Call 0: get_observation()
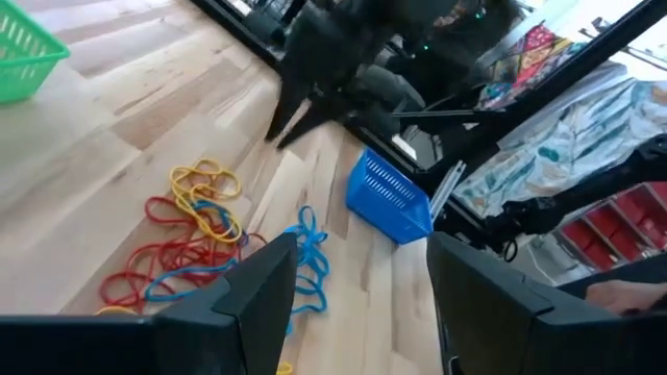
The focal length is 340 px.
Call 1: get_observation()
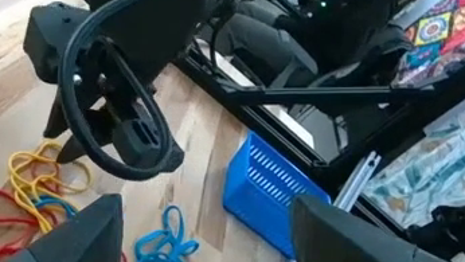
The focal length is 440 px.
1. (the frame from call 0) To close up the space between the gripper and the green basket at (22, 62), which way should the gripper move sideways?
left
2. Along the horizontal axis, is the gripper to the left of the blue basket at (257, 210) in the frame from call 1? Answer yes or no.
yes
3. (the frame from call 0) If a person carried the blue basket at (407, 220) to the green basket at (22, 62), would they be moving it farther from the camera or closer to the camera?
closer
